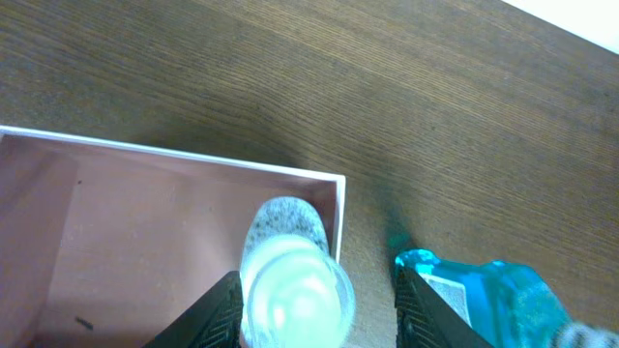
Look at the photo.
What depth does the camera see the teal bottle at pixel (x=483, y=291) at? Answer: 16.8 centimeters
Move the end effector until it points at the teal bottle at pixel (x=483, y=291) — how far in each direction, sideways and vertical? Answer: right 9.5 centimeters / down 5.7 centimeters
